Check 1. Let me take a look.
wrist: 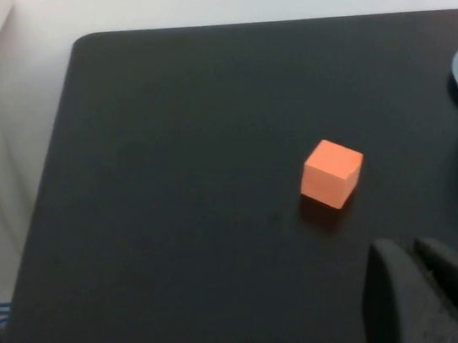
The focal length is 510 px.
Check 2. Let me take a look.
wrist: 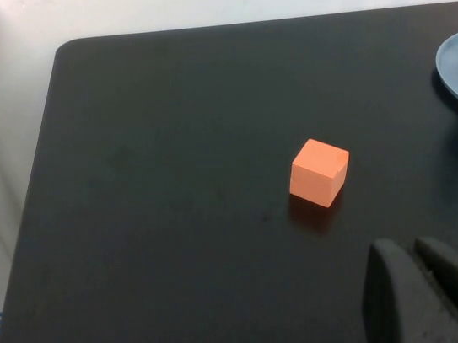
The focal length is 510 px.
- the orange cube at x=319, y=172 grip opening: 4.8 centimetres.
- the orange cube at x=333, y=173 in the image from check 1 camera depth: 41.7 centimetres.
